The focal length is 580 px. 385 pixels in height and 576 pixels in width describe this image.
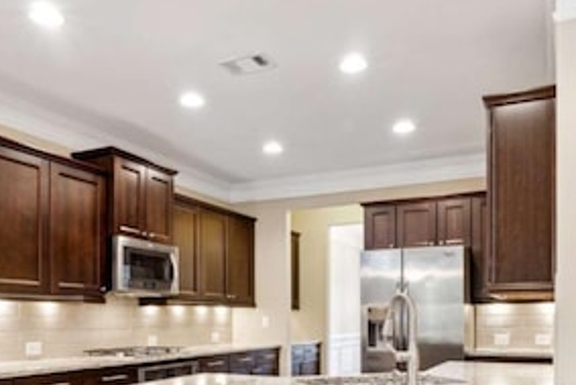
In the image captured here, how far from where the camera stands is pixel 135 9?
3.07 m

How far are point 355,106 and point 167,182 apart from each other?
1844 mm

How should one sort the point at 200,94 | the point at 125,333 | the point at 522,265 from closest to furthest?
the point at 522,265 < the point at 200,94 < the point at 125,333

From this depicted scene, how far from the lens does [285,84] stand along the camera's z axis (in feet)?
13.2

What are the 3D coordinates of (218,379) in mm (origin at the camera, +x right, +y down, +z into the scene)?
(-341, 924, 2753)

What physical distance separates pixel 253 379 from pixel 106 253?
7.32ft

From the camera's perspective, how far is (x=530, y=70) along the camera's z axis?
3.78 meters

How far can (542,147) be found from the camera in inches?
113

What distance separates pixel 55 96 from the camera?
4203 mm

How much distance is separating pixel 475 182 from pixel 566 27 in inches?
120

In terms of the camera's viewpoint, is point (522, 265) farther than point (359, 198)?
No

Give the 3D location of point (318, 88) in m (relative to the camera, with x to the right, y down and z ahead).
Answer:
(0.20, -0.66, 4.08)

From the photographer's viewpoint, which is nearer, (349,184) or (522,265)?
(522,265)

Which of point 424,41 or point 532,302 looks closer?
point 424,41

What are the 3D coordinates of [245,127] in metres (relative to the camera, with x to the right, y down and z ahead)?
(-0.35, -0.49, 4.87)

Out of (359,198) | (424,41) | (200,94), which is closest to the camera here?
(424,41)

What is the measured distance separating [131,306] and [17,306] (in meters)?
1.22

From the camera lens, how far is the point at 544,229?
279cm

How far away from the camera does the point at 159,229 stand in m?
5.07

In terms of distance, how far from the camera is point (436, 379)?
2.76 m

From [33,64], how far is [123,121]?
3.63 ft

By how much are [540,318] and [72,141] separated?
436 centimetres

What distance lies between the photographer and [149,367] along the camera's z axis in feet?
14.1
